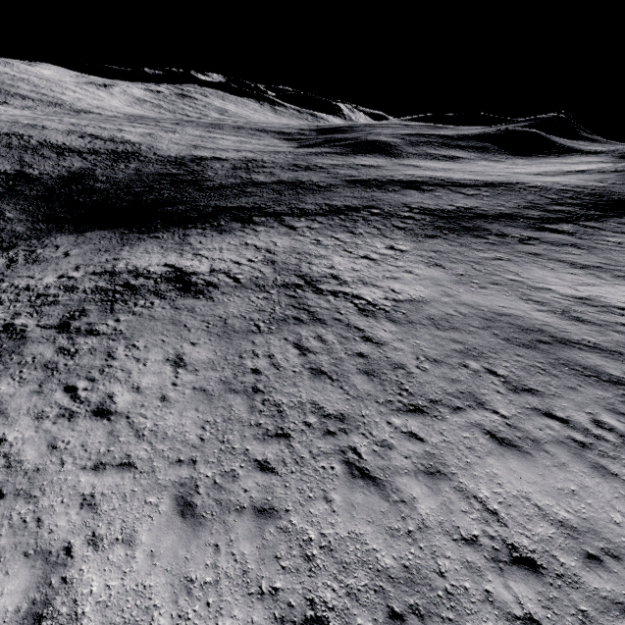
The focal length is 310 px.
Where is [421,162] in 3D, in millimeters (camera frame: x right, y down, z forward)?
(24787, -34227, 71585)

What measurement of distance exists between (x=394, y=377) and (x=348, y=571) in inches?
245

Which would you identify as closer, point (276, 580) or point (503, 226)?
point (276, 580)

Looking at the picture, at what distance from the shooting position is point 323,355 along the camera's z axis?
492 inches

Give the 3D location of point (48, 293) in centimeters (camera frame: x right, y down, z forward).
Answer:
(-1768, -125, 2104)

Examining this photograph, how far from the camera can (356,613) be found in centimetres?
544

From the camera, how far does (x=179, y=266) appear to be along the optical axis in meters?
23.7

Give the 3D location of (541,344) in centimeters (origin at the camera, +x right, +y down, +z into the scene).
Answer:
(929, 132, 1276)

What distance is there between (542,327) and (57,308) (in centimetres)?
2563

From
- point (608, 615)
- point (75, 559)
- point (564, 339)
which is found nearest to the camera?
point (608, 615)

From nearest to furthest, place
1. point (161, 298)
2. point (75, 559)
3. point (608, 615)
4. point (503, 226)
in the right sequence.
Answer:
point (608, 615), point (75, 559), point (161, 298), point (503, 226)

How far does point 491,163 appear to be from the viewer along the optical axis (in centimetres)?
7588

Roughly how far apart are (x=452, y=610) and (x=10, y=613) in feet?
25.6

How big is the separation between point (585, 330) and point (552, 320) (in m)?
1.21

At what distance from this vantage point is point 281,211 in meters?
36.8

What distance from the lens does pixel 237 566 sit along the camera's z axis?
612cm

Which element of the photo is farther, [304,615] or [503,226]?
[503,226]

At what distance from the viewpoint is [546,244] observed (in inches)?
951

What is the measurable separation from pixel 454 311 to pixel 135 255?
26068mm

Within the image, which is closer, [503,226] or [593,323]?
[593,323]

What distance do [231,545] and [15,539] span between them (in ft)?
15.3

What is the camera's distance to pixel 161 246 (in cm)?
2934

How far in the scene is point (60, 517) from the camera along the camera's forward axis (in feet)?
23.2
